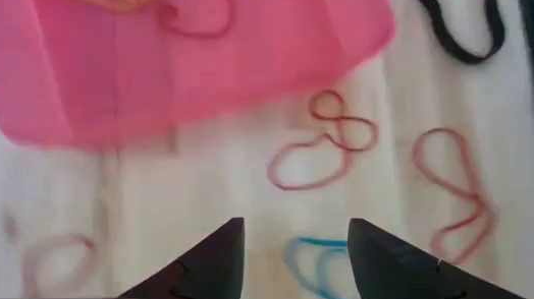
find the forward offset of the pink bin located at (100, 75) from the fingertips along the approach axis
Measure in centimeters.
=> Close to 17.3 centimeters.
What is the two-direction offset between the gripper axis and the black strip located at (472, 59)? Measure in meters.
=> The in-plane displacement from the gripper axis to the black strip located at (472, 59) amounts to 0.170 meters to the right and 0.053 meters up.
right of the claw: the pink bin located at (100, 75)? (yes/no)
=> No
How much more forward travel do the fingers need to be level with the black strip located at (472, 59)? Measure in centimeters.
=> The black strip located at (472, 59) is 21.2 centimeters ahead.
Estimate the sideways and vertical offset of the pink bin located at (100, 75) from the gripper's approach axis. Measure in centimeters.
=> The in-plane displacement from the gripper axis to the pink bin located at (100, 75) amounts to 14.3 centimeters to the left and 4.1 centimeters up.
